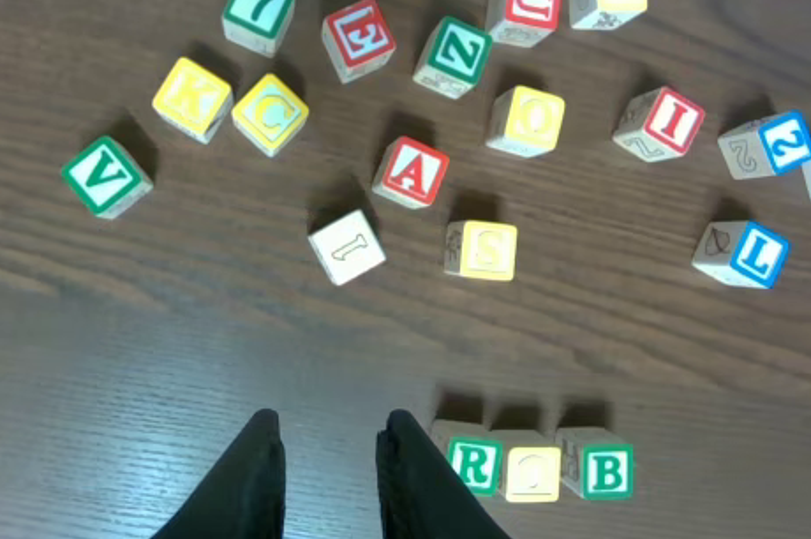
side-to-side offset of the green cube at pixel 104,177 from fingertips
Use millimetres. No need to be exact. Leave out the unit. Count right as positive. -110
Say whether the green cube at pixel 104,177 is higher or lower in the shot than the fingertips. higher
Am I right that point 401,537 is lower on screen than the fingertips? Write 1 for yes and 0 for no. 1
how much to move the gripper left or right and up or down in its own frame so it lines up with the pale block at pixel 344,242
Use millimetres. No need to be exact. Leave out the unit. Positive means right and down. 10, 60
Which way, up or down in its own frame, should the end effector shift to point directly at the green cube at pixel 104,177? down
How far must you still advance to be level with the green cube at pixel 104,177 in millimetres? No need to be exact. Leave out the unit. 199
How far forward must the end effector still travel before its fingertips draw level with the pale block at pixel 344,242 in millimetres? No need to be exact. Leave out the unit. 197
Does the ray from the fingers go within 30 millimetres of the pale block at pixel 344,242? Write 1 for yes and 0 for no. 0
